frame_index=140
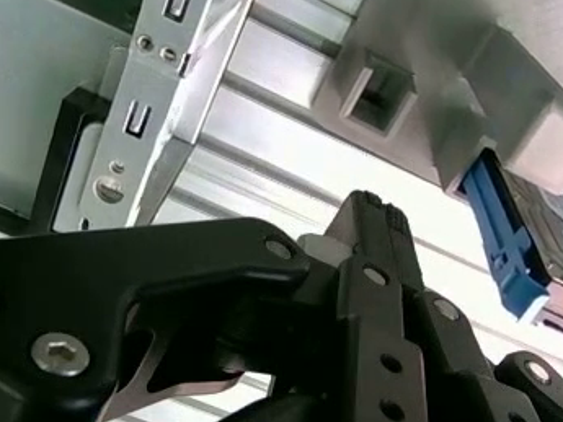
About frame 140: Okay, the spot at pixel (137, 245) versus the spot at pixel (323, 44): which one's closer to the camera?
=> the spot at pixel (137, 245)
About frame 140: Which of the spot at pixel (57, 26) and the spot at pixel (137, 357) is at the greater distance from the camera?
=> the spot at pixel (57, 26)
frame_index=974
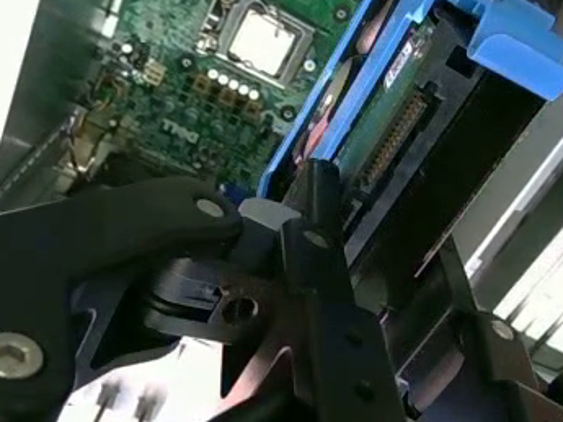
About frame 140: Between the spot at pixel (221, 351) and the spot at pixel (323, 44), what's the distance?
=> 273 millimeters
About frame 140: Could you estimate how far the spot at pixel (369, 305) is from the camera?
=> 109 millimeters
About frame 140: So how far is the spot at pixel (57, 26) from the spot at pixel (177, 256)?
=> 131 millimeters
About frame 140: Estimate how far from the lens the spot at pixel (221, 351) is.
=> 111 millimeters
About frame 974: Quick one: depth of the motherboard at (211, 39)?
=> 428 millimeters
